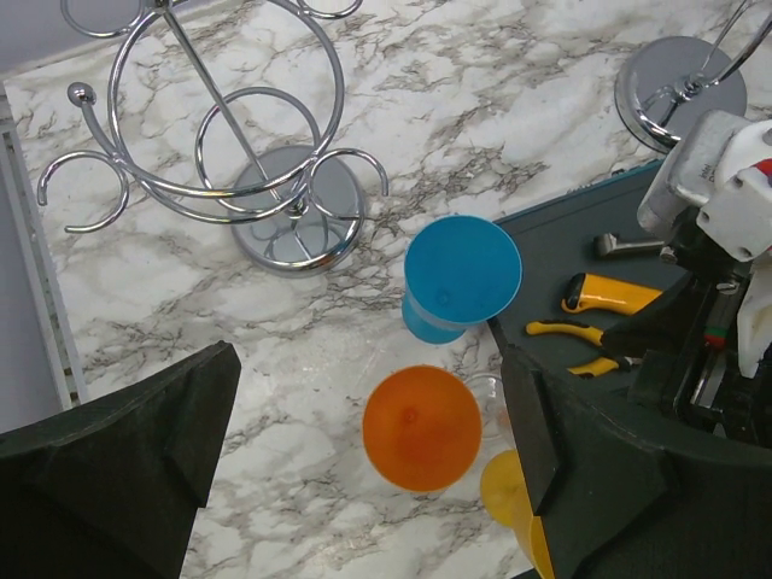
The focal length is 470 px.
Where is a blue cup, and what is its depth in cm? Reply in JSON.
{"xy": [462, 259], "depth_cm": 36.2}
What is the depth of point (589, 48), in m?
0.568
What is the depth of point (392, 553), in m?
0.458
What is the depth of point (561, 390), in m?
0.100
